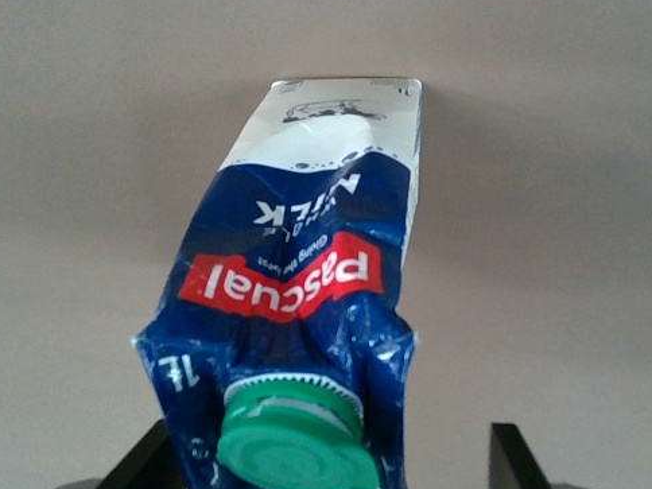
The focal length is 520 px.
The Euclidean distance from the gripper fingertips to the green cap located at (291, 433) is 2.7 in.
